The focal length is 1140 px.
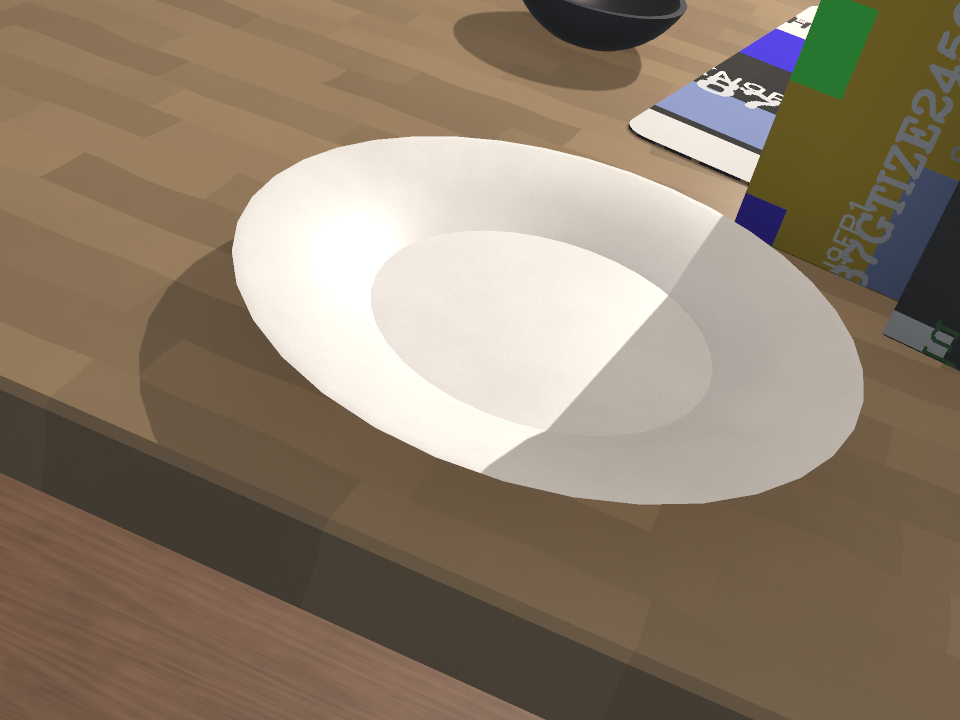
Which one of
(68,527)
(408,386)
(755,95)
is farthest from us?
(68,527)

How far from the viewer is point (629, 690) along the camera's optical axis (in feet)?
0.74

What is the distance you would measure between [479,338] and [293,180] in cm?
7.1

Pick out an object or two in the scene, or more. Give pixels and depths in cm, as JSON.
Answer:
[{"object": "plate", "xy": [548, 320], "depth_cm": 30.7}]

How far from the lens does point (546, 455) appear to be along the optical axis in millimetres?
247

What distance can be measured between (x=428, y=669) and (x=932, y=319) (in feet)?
2.42

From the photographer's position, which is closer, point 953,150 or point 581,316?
point 581,316

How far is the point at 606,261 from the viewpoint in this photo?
341 millimetres

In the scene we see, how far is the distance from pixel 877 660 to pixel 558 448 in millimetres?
79

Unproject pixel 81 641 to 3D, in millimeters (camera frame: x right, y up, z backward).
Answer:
(-328, -232, -943)

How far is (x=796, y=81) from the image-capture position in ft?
1.16

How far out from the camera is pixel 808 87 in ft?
1.15

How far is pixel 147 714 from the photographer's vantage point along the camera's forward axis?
901 millimetres

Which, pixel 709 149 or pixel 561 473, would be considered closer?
pixel 561 473

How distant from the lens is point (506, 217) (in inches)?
13.59

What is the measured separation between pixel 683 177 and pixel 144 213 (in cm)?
19.4

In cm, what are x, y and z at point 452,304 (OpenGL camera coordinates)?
(-0.7, 1.5, -30.4)

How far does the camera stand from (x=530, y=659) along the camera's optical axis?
0.762 feet
